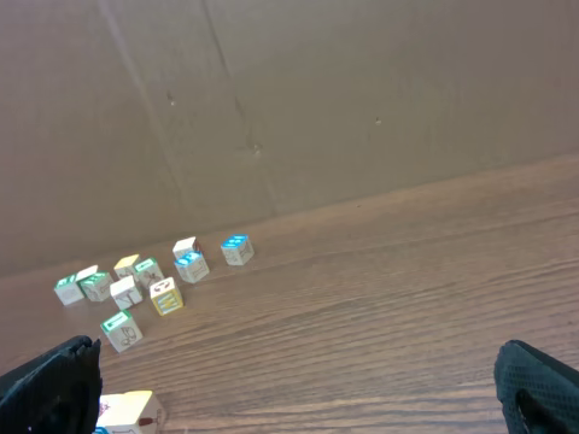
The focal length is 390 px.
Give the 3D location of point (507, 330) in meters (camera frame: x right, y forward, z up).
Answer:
(0.177, 0.308, -0.093)

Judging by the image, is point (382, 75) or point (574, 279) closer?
point (574, 279)

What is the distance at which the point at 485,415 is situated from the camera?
0.25 m

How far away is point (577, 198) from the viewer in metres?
0.44

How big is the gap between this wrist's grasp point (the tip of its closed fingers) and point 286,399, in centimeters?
25.1

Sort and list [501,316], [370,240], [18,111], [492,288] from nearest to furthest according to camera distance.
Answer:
[501,316], [492,288], [370,240], [18,111]

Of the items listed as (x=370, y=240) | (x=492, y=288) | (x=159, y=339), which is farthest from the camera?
(x=370, y=240)

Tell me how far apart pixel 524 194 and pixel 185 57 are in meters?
0.50

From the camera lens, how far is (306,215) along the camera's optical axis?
0.63m

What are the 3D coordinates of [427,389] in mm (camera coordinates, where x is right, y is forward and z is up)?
(103, 285, -129)

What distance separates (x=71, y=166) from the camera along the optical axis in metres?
0.69

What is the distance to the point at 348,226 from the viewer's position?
0.56 meters

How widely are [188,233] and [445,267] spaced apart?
0.46m

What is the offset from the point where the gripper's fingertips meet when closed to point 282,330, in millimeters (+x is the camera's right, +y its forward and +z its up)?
(-11, 301, -81)

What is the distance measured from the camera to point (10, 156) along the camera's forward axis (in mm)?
698

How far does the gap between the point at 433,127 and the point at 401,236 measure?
186 millimetres

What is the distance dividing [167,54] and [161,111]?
0.09 m

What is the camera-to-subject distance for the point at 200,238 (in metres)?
0.68

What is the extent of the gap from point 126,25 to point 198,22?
0.11 meters

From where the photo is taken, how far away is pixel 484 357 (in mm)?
293

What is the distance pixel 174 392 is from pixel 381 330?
0.20 meters

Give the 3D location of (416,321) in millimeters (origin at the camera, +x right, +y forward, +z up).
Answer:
(116, 350, -95)

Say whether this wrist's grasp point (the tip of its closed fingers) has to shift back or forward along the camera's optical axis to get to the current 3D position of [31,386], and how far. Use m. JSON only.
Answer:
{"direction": "back", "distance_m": 0.024}

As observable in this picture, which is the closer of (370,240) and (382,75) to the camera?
(370,240)

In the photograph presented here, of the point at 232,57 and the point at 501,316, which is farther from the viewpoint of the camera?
the point at 232,57

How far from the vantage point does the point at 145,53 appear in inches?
22.69

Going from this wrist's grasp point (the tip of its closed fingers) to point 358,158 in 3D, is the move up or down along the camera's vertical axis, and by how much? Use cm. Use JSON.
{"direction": "up", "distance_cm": 12.4}
